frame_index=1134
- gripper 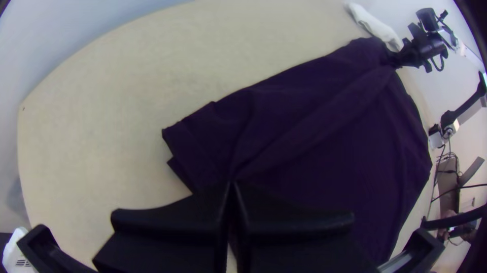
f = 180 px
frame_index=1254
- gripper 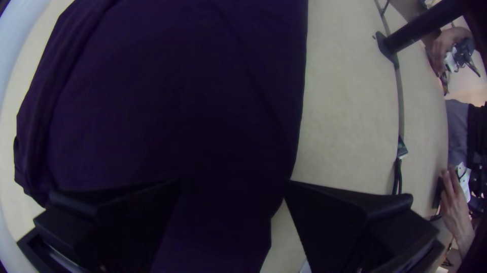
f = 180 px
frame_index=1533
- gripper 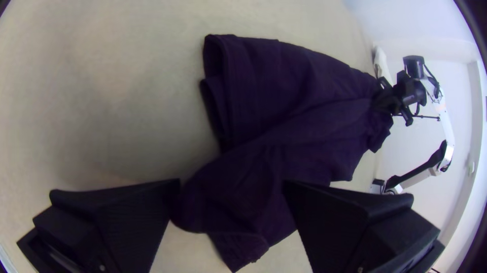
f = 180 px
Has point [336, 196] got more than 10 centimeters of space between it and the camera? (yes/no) No
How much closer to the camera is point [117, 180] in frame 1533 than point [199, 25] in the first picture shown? 14.8 centimeters
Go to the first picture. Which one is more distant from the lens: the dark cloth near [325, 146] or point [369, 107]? Point [369, 107]
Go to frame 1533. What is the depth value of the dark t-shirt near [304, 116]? About 15.6 centimeters
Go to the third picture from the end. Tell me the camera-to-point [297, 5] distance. About 34.1 centimeters
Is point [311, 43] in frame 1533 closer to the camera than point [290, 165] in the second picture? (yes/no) No
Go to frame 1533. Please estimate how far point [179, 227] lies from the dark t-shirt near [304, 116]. About 14.6 centimeters
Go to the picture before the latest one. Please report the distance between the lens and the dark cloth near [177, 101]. About 12.7 centimeters
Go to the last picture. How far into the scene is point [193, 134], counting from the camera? About 11.8 centimeters
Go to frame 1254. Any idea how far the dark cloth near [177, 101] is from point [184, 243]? About 11.1 centimeters
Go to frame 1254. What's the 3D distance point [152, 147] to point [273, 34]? About 14.5 centimeters
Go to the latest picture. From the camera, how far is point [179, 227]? About 11.4 centimeters
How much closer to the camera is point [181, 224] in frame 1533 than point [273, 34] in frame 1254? 2.7 centimeters
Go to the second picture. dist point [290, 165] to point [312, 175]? About 2.5 centimeters
